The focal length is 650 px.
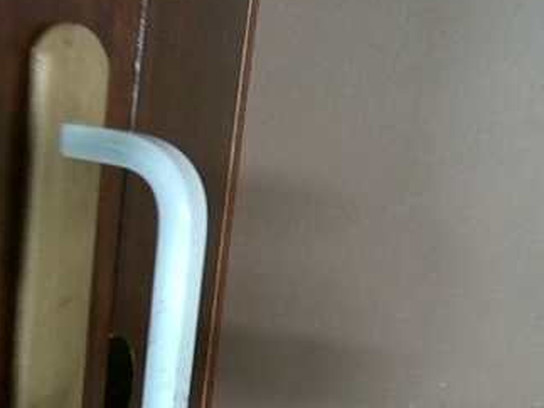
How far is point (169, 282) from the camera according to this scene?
14.4 centimetres

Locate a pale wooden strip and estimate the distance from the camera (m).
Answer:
(59, 263), 0.147 m

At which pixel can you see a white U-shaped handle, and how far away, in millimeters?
(167, 381), 147 millimeters

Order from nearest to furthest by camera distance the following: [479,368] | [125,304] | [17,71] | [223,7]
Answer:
[17,71]
[125,304]
[223,7]
[479,368]

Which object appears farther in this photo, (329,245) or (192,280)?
(329,245)

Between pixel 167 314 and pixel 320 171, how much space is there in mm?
151

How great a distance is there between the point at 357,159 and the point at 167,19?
0.367 ft

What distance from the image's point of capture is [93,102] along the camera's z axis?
15.3 cm

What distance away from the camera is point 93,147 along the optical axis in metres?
0.142

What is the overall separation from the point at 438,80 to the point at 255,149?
3.29 inches

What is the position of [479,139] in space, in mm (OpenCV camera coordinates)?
(86, -27, 268)

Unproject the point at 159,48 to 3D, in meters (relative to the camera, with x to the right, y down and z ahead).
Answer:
(-0.032, -0.045, 0.195)

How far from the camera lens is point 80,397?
0.529 feet

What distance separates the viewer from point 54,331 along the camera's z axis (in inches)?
5.84

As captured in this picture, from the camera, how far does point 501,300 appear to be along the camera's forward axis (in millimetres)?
270

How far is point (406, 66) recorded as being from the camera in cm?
27.3

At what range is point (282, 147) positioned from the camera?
0.944ft

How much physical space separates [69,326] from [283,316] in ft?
0.492

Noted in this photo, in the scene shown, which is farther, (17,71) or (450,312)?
(450,312)
